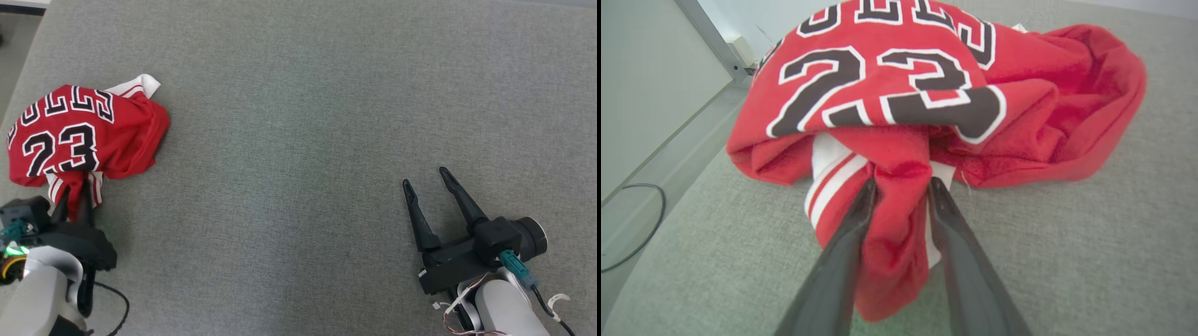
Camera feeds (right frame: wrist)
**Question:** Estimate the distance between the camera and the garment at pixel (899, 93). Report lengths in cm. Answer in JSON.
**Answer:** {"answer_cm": 8.4}

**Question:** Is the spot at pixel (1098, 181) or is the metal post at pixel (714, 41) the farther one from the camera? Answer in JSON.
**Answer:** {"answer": "metal post at pixel (714, 41)"}

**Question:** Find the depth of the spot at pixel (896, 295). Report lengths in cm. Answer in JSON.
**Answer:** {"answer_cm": 8.9}

